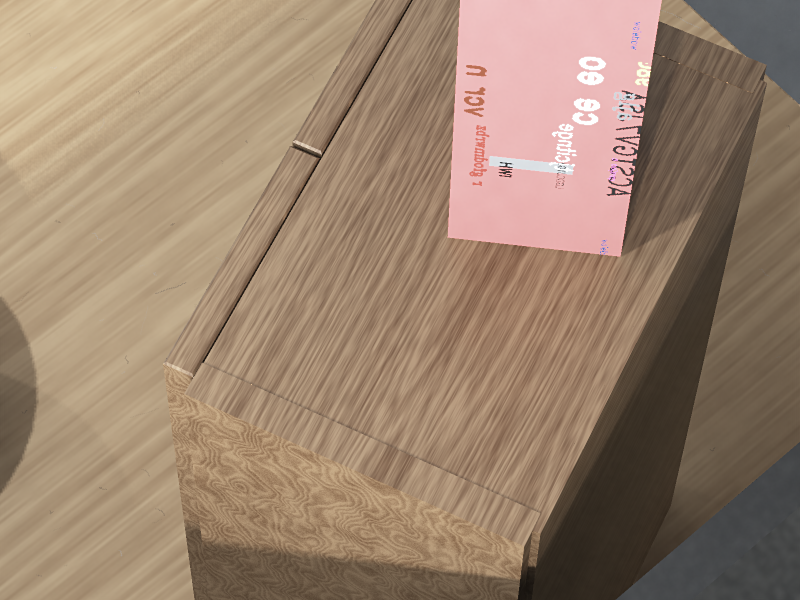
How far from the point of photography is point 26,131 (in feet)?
5.89

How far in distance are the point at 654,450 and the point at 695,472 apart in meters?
0.23

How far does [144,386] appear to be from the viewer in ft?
5.63

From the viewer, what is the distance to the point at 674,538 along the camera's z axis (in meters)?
1.68

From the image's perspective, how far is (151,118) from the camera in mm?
1800

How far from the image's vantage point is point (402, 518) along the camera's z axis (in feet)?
3.99

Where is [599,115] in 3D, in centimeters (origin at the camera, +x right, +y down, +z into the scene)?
(7.7, -7.1, 114.6)

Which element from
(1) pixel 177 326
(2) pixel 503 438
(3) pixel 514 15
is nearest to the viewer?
(3) pixel 514 15

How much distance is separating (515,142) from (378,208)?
0.332 ft

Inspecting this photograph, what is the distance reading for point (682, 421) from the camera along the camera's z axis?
1548 mm

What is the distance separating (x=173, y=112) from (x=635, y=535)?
0.43 meters

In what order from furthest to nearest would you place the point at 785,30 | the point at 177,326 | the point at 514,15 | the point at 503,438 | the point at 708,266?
the point at 785,30 > the point at 177,326 > the point at 708,266 > the point at 503,438 > the point at 514,15

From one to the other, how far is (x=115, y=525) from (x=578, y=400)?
526mm

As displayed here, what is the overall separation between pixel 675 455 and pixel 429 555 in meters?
0.38

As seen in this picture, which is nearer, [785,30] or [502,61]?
[502,61]

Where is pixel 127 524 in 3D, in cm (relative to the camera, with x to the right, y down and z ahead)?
(-15.3, 12.6, 167.6)

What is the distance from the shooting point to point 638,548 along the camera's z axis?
1.61 m

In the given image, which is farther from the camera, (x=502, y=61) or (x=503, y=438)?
(x=503, y=438)

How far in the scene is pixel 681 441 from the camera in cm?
158.8

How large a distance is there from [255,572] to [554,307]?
21.2 centimetres

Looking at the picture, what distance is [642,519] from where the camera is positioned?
5.121 feet

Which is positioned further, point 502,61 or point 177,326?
point 177,326

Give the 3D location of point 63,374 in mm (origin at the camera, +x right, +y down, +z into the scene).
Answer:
(-194, 43, 1720)
